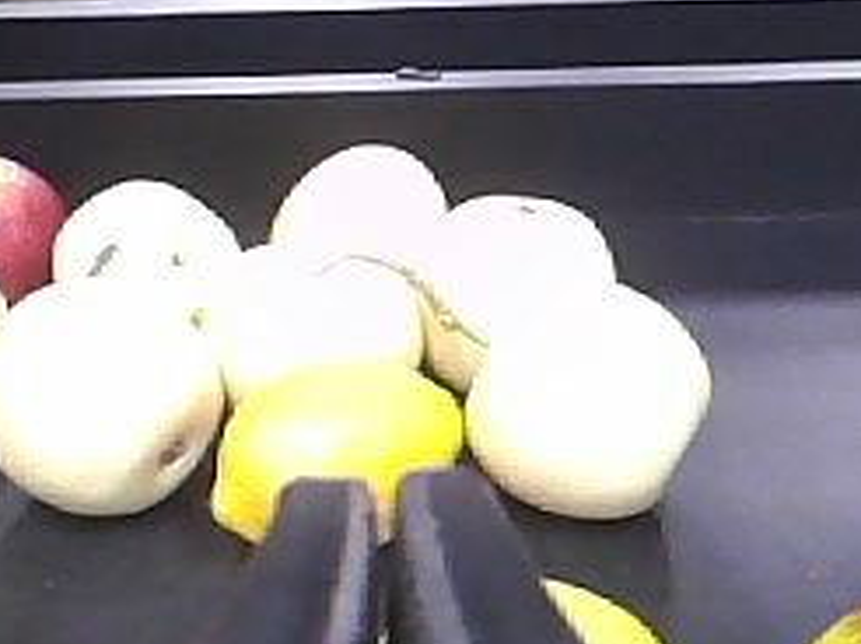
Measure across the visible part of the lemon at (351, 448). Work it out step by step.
Real size ≈ 8.3 cm
Endpoints: (217, 452), (461, 445)
Size in the image = √((461 − 217)² + (452 − 445)²) = 244 px
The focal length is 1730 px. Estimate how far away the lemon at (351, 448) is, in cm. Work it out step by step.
Distance = focal length × real size ÷ size in the image = 1730 × 8.3 ÷ 244 = 58.8 cm
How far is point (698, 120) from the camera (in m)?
0.816
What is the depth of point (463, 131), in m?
0.822
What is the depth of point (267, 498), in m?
0.563
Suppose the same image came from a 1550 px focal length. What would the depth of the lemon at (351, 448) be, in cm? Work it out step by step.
Distance = focal length × real size ÷ size in the image = 1550 × 8.3 ÷ 244 = 52.7 cm
